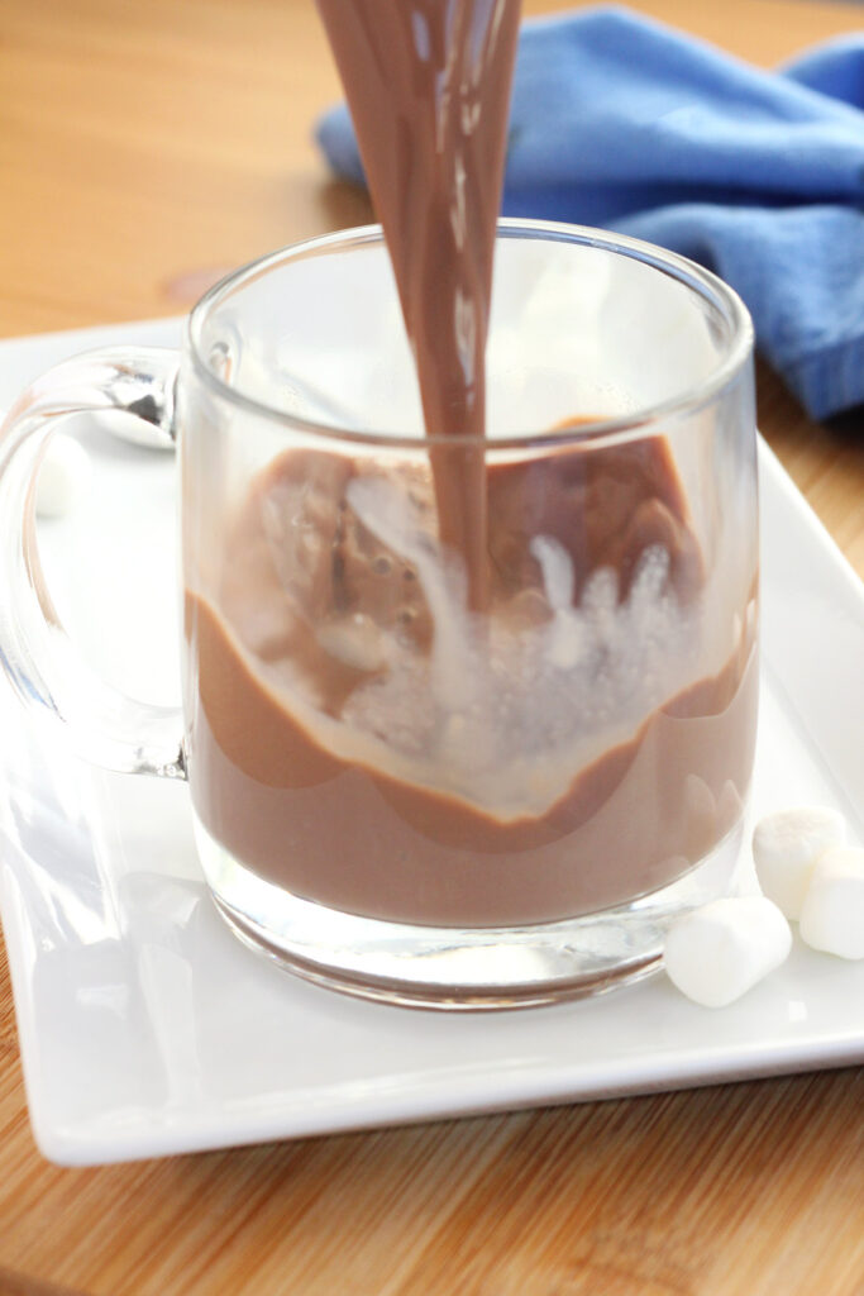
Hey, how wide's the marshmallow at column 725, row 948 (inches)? About 0.5 in.
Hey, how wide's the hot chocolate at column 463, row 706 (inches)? About 3.0 in.
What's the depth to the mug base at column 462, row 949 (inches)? About 14.9 in.
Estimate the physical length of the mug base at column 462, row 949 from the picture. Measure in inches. About 2.8 in.
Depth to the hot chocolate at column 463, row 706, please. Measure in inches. About 14.3 in.
